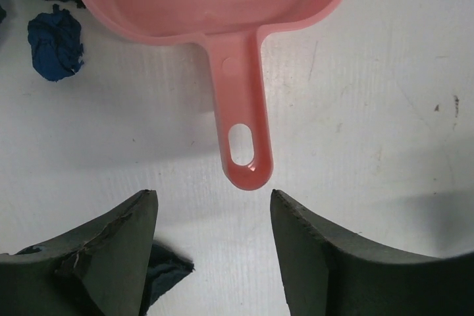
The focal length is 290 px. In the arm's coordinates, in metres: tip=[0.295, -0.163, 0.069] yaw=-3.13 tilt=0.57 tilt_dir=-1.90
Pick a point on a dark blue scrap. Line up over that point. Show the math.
Dark blue scrap: pixel (54, 29)
Going straight down, the gripper lands at: (197, 161)
Gap right in the picture ≈ -0.075 m
Gap up in the picture ≈ 0.083 m
Picture right, in the arm's axes = (cos(yaw), sin(yaw)) = (cos(-3.13), sin(-3.13)) = (-1.000, -0.012)
Picture up, in the arm's axes = (-sin(yaw), cos(yaw)) = (0.012, -1.000)
Move = gap right × picture right + gap up × picture up = -0.075 × (-1.000, -0.012) + 0.083 × (0.012, -1.000) = (0.076, -0.082) m
Goal = tip + move = (0.295, -0.163) + (0.076, -0.082) = (0.371, -0.245) m
Distance to move = √(0.076² + (-0.082)²) = 0.112 m
Already lined up (within 0.02 m)? 0.112 ≥ 0.02, so no
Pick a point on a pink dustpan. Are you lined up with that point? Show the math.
Pink dustpan: pixel (155, 27)
Going straight down, the gripper lands at: (197, 161)
Gap right in the picture ≈ -0.023 m
Gap up in the picture ≈ 0.084 m
Picture right, in the arm's axes = (cos(yaw), sin(yaw)) = (cos(-3.13), sin(-3.13)) = (-1.000, -0.012)
Picture up, in the arm's axes = (-sin(yaw), cos(yaw)) = (0.012, -1.000)
Move = gap right × picture right + gap up × picture up = -0.023 × (-1.000, -0.012) + 0.084 × (0.012, -1.000) = (0.024, -0.084) m
Goal = tip + move = (0.295, -0.163) + (0.024, -0.084) = (0.319, -0.247) m
Distance to move = √(0.024² + (-0.084)²) = 0.087 m
Lined up (within 0.02 m)? 0.087 ≥ 0.02, so no
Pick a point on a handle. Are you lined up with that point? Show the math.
Handle: pixel (232, 49)
Going straight down, the gripper lands at: (197, 161)
Gap right in the picture ≈ 0.016 m
Gap up in the picture ≈ 0.072 m
Picture right, in the arm's axes = (cos(yaw), sin(yaw)) = (cos(-3.13), sin(-3.13)) = (-1.000, -0.012)
Picture up, in the arm's axes = (-sin(yaw), cos(yaw)) = (0.012, -1.000)
Move = gap right × picture right + gap up × picture up = 0.016 × (-1.000, -0.012) + 0.072 × (0.012, -1.000) = (-0.015, -0.072) m
Goal = tip + move = (0.295, -0.163) + (-0.015, -0.072) = (0.280, -0.235) m
Distance to move = √((-0.015)² + (-0.072)²) = 0.074 m
Lined up (within 0.02 m)? 0.074 ≥ 0.02, so no
